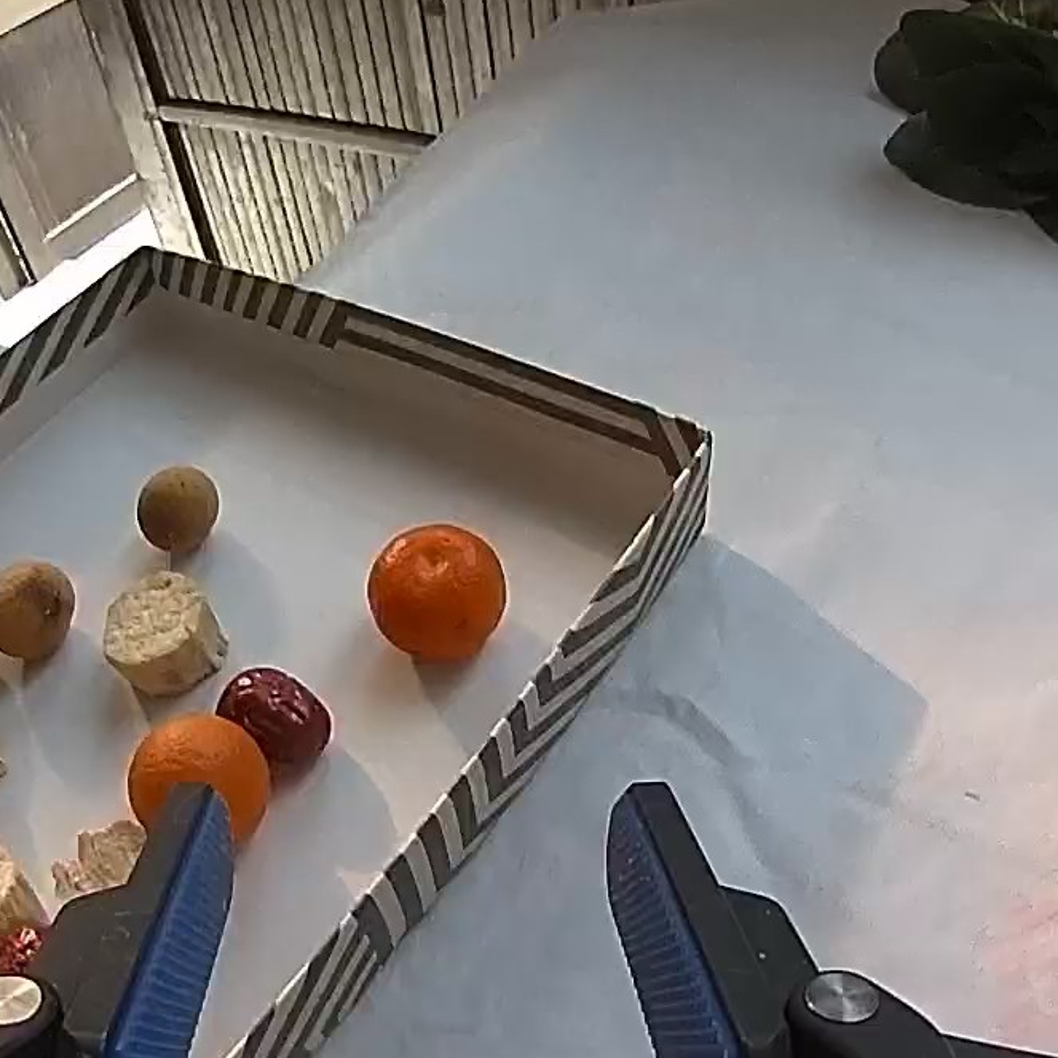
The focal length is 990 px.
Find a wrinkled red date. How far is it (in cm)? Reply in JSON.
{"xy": [276, 707], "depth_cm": 23.0}
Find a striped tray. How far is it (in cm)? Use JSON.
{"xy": [683, 455], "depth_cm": 24.9}
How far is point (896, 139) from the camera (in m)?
0.386
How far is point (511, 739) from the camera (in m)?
0.205
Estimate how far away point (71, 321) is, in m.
0.334
